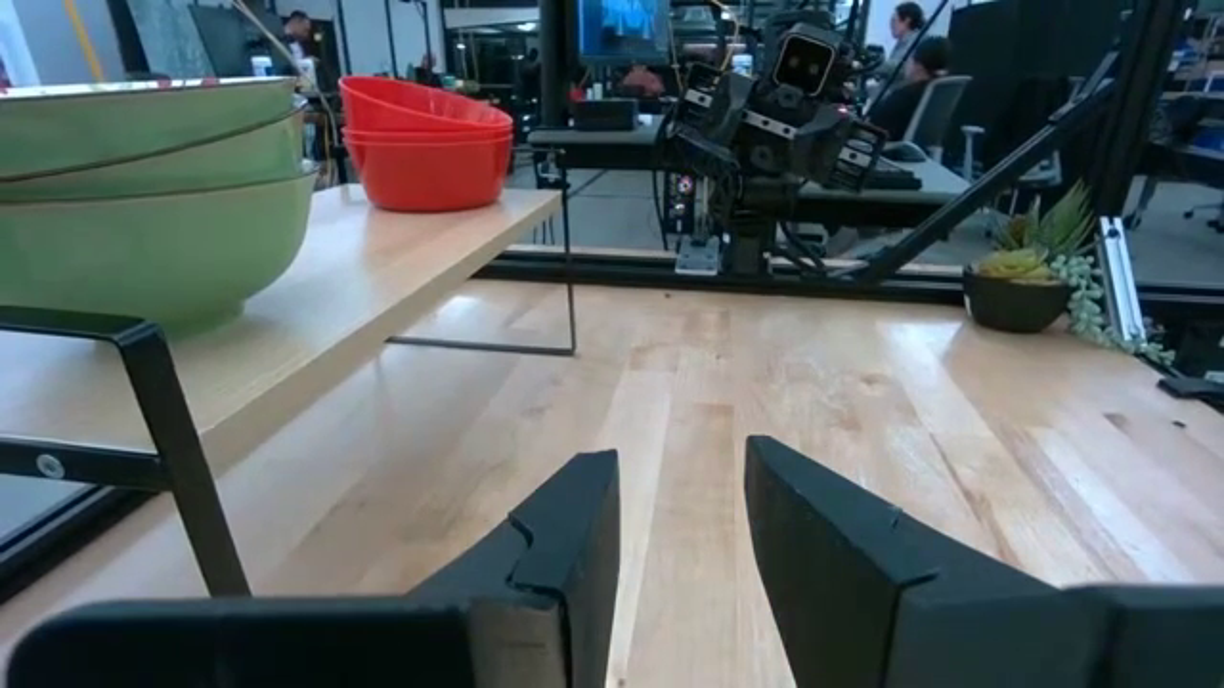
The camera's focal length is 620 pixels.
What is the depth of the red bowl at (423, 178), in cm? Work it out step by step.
Physical size ≈ 9.8 cm
Edges: (361, 176), (506, 173)
Apparent size = √((506 − 361)² + (176 − 173)²) = 145 px
Depth = focal length × physical size ÷ apparent size = 620 × 9.8 ÷ 145 = 41.9 cm
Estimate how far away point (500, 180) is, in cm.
45.3
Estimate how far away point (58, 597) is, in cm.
30.3
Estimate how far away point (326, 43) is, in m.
4.22
